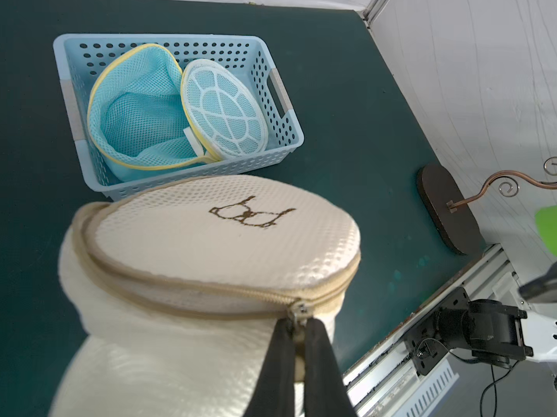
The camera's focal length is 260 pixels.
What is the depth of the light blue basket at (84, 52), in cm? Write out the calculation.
Physical span ≈ 29.6 cm
Edges: (69, 121), (279, 76)
Span in the image = √((279 - 69)² + (121 - 76)²) = 215 px
Depth = focal length · physical span / span in the image = 260 · 29.6 / 215 = 35.8 cm
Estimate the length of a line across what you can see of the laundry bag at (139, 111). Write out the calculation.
Physical span ≈ 14.3 cm
Edges: (117, 59), (164, 171)
Span in the image = √((164 - 117)² + (171 - 59)²) = 121 px
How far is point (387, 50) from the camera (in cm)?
80.5
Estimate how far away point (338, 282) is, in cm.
10.8
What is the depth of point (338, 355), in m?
0.422
